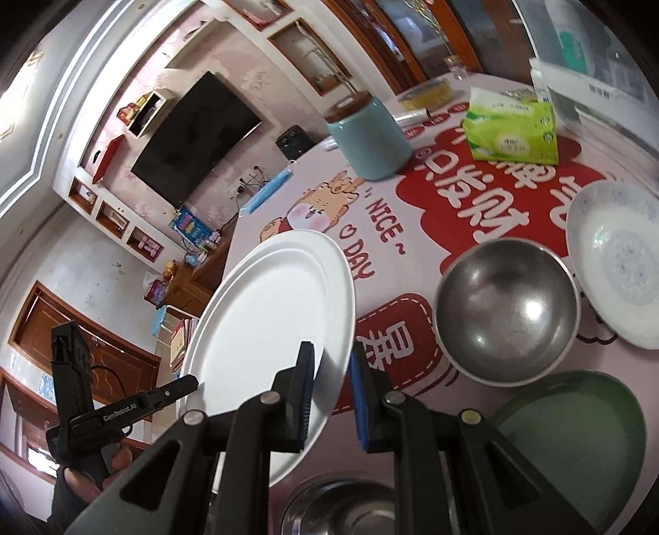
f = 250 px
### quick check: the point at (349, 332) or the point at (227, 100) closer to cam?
point at (349, 332)

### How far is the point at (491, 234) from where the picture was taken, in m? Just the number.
0.23

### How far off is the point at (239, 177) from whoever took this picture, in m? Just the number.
1.92

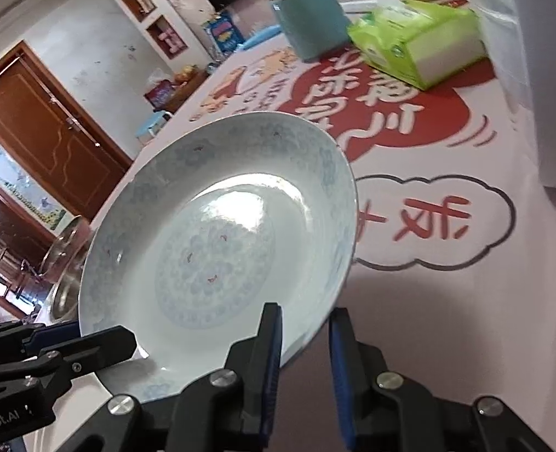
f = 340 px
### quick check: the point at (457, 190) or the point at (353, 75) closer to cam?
point at (457, 190)

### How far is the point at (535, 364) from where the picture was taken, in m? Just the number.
0.12

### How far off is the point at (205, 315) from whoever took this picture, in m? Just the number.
0.17

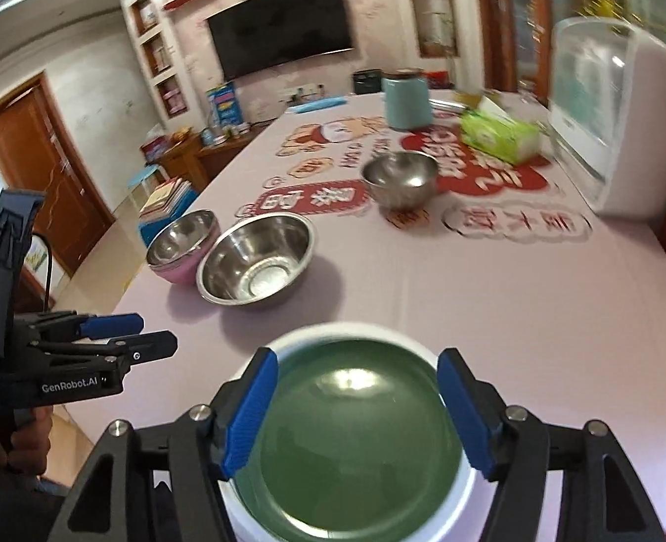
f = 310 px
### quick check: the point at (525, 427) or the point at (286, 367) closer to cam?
point at (525, 427)

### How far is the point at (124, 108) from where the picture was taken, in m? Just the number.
2.72

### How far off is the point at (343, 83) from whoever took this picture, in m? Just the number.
2.00

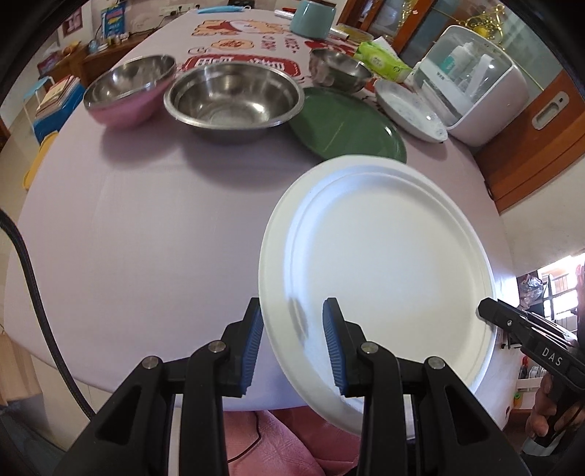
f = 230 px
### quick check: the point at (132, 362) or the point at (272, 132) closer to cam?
point at (132, 362)

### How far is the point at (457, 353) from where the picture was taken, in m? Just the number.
0.14

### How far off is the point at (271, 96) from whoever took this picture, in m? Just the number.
0.24

